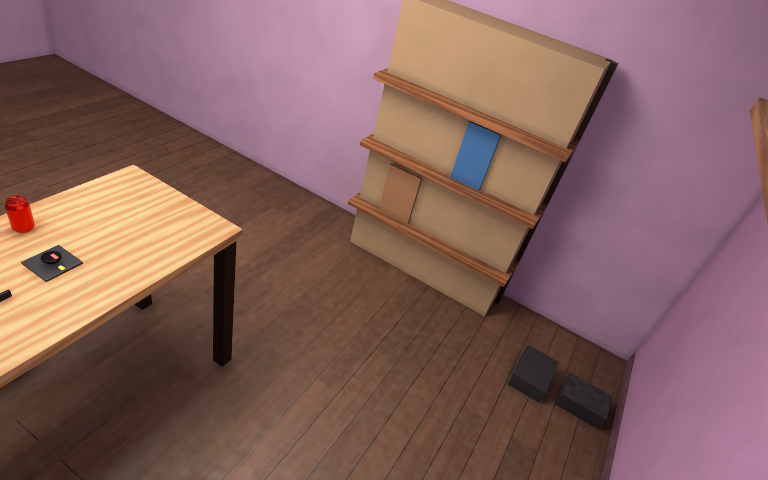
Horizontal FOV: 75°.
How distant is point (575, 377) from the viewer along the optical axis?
2630mm

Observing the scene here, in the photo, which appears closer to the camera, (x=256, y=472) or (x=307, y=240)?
(x=256, y=472)

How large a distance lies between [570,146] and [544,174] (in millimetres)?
171

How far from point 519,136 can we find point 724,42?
874 millimetres

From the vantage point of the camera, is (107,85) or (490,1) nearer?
(490,1)

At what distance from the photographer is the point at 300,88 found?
3.244m

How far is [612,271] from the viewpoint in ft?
8.978

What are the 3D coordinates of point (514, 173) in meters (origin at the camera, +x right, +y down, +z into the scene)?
(0.642, -0.327, 2.477)

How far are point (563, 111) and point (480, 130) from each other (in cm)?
39.3

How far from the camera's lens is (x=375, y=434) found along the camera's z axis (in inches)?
87.93

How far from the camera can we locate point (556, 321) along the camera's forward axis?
120.51 inches

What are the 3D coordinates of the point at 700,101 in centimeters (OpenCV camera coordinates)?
(137.3, -60.1, 218.5)

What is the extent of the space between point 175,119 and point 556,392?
11.112 feet

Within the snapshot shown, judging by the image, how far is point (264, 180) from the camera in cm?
359.5

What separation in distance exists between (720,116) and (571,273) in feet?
3.521

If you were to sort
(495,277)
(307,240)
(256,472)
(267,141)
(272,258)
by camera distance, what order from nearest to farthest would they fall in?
(256,472) < (495,277) < (272,258) < (307,240) < (267,141)

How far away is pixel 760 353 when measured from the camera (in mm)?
1520

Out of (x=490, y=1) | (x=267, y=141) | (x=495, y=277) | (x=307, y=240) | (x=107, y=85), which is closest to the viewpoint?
(x=490, y=1)

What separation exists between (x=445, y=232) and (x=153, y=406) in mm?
1678

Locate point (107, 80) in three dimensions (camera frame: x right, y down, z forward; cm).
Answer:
(-232.0, -133.8, 422.5)

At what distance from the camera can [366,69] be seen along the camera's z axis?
115.74 inches

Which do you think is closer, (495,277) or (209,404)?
(209,404)

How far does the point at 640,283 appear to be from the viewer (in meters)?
2.688
